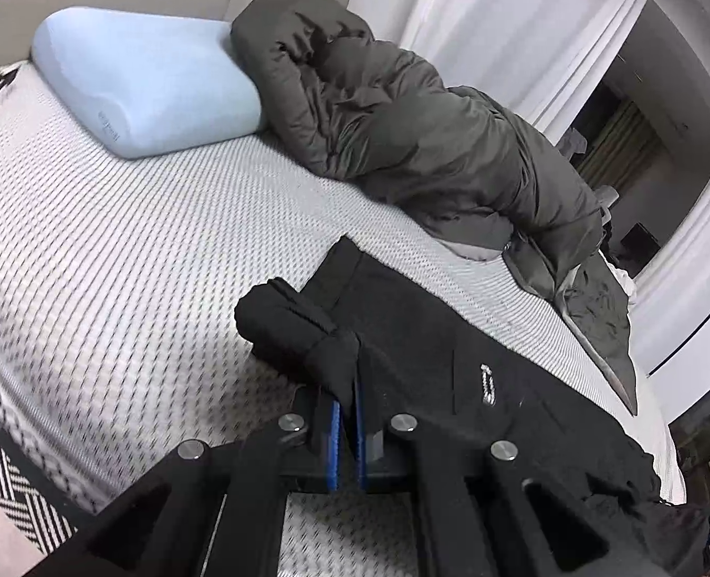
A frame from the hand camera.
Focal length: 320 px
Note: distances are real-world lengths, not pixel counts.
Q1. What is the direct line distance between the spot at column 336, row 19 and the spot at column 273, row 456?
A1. roughly 33.2 in

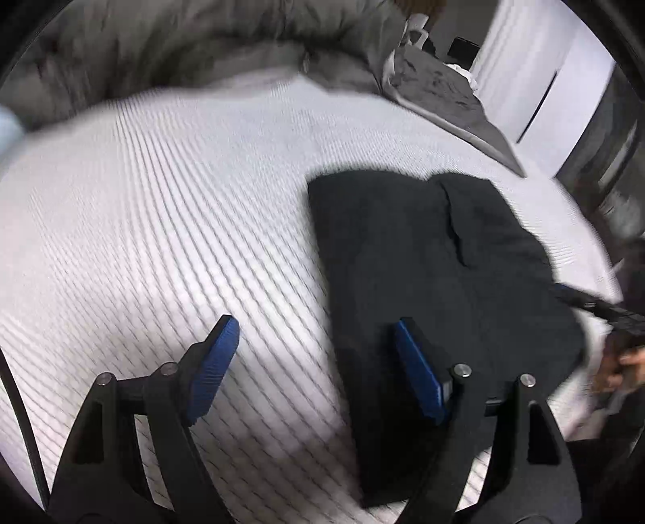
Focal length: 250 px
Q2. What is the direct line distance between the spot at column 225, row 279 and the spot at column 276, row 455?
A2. roughly 5.2 in

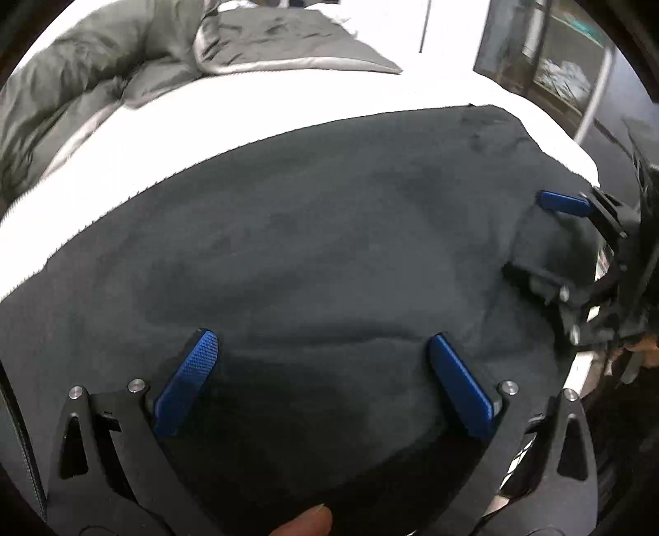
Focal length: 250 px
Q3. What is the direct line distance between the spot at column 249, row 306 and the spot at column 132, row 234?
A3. roughly 4.9 in

